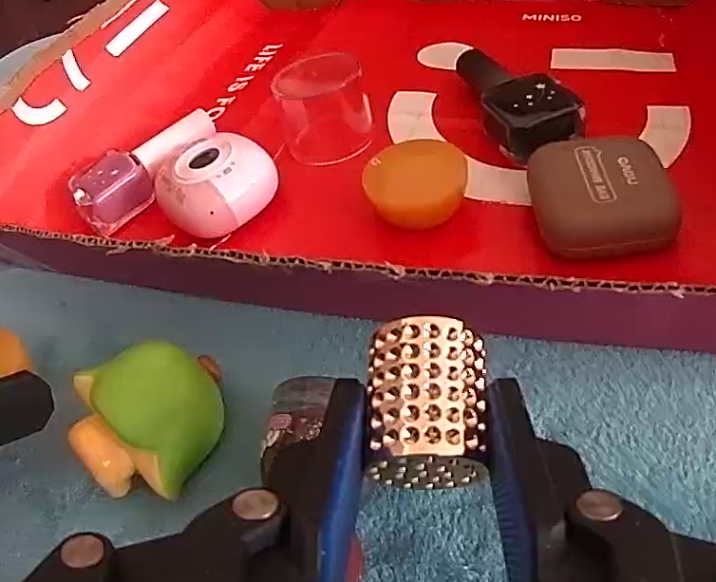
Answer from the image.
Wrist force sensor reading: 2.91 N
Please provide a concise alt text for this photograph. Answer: A robotic gripper is positioned around a shiny studded cylinder above a blue cloth, with assorted small items on a red surface behind it.
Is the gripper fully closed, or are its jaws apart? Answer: The gripper is partly open, with its jaws apart on either side of an object.
What's the depth to the small silver studded cylinder at (427,412)? Answer: 0.110 m
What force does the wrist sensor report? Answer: The wrist sensor reports a force of 2.91 N.
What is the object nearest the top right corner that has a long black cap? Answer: It appears to be a bottle of dark nail polish.
distance camera the brown rounded case at (603,196) Answer: 0.170 m
